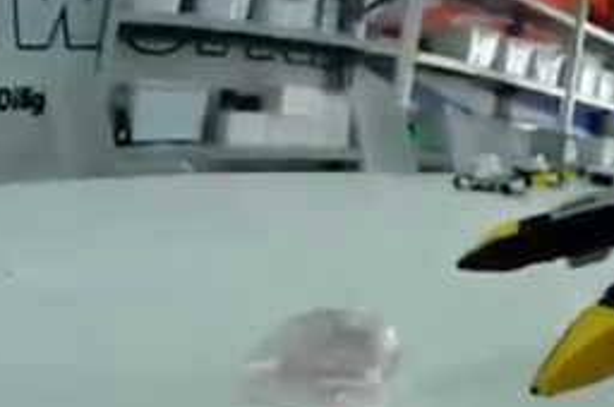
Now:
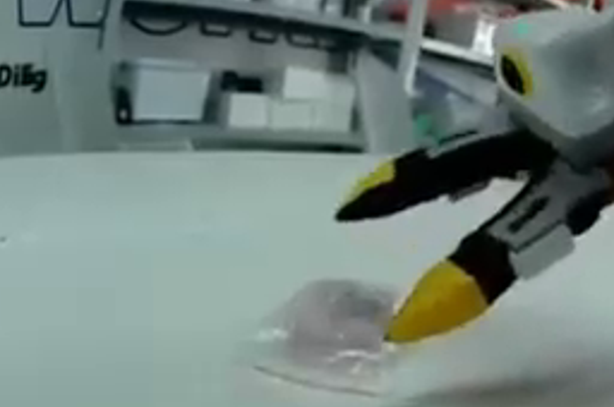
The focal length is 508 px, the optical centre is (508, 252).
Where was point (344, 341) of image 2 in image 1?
[332, 369]
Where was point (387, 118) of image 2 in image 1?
[384, 132]
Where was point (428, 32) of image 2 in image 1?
[423, 46]
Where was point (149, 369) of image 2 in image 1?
[152, 400]
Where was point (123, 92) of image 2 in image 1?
[121, 113]
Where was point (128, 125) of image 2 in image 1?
[127, 146]
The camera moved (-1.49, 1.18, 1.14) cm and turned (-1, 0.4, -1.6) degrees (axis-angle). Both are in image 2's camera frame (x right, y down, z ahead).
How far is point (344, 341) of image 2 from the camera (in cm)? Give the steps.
Match in image 1: (332, 369)
Lens distortion: too large to triangulate
Depth ≈ 29.7 cm
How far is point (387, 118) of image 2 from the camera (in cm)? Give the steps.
Match in image 1: (384, 132)
Lens distortion: too large to triangulate
Depth ≈ 180.2 cm
